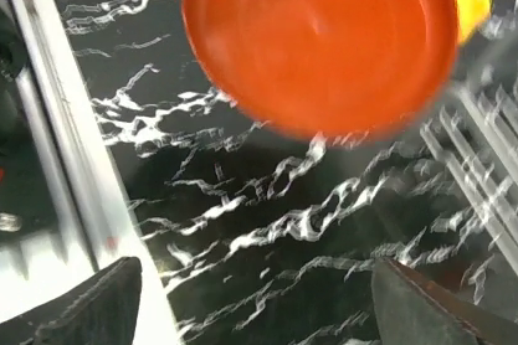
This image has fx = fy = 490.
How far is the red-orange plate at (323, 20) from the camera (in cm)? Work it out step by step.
True span ≈ 17.1 cm
Opposite edges: (184, 20), (456, 20)
Span in pixels = 456 − 184 = 272 px
Distance from the camera = focal length × true span / span in pixels = 490 × 17.1 / 272 = 30.8 cm
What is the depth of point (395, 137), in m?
0.47
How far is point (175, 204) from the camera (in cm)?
40.3
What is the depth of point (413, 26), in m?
0.31
